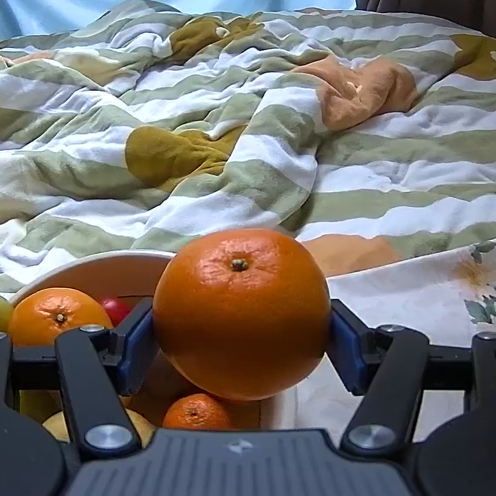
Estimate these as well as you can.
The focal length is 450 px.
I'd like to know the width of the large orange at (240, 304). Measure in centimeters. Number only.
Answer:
4.7
